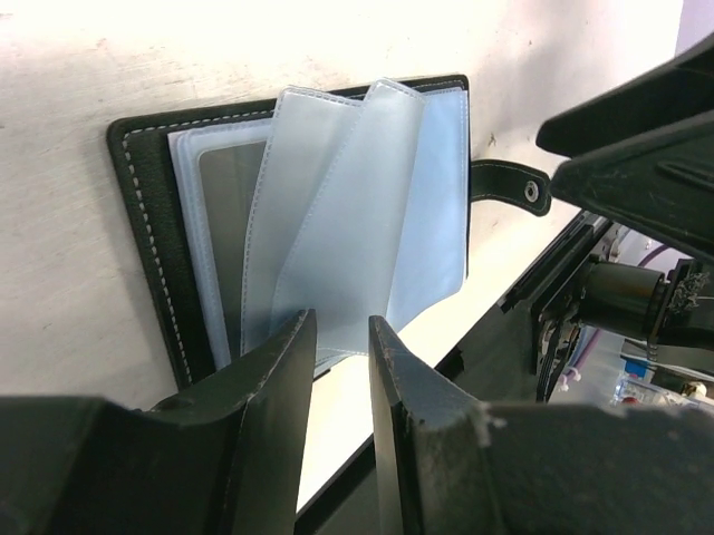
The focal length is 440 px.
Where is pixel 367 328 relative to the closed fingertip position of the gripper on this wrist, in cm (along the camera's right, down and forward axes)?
(1.0, 0.5, 2.5)

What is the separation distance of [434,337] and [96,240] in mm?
176

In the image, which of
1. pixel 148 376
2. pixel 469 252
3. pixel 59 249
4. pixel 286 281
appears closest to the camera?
pixel 59 249

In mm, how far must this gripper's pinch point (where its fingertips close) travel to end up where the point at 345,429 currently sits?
73

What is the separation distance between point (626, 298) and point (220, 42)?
1.203 feet

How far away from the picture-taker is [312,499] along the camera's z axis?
19.6 centimetres

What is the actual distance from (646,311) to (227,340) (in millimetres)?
348

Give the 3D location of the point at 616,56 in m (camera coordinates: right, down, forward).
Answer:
(0.211, -0.174, 0.349)

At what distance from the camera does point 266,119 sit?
0.128 metres

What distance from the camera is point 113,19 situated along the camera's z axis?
98 mm

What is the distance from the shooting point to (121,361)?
0.117m

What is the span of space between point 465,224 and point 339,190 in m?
0.094

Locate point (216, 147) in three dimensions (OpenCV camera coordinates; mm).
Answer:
(-37, -34, 119)

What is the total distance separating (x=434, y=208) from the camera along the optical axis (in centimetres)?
19.9

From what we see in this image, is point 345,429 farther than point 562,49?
No

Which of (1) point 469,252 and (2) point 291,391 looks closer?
(2) point 291,391

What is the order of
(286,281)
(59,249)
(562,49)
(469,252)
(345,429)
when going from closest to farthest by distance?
(59,249)
(286,281)
(345,429)
(469,252)
(562,49)

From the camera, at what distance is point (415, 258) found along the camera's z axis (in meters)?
0.197

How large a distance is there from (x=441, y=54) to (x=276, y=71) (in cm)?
8.8

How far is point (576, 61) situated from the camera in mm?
292

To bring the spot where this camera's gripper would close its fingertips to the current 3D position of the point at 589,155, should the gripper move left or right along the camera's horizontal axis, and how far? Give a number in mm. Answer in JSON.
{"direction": "right", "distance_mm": 91}

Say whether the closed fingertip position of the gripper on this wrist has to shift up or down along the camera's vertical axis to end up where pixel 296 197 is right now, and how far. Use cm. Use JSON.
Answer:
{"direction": "up", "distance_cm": 4.1}

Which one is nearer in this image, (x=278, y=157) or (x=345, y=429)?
(x=278, y=157)

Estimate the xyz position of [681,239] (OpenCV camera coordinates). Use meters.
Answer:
(0.119, -0.012, 0.158)

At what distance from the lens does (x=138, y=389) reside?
122 mm

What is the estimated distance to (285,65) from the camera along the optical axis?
5.22 inches

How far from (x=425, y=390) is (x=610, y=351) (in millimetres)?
644
